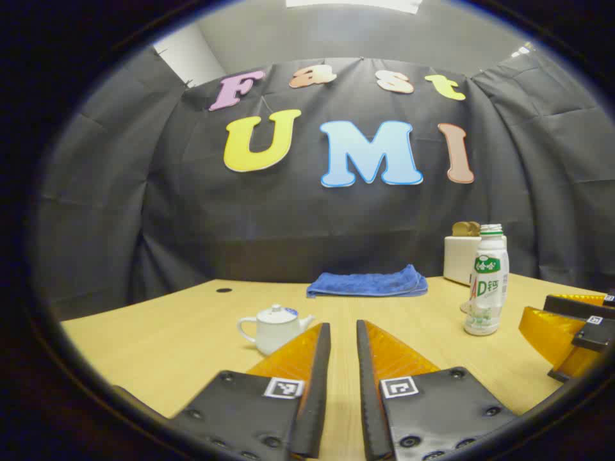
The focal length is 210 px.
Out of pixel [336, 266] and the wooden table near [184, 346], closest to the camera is the wooden table near [184, 346].
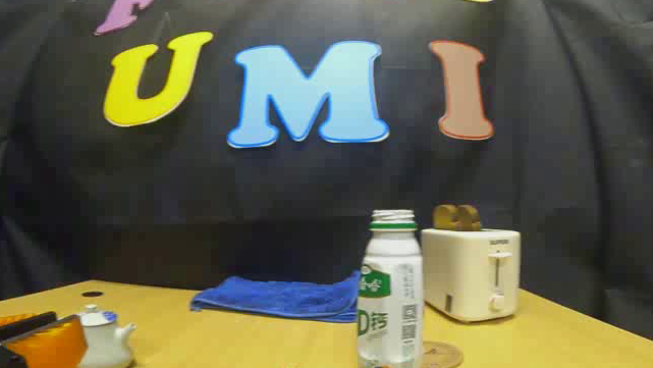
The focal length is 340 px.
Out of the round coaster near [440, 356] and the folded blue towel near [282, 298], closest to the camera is the round coaster.
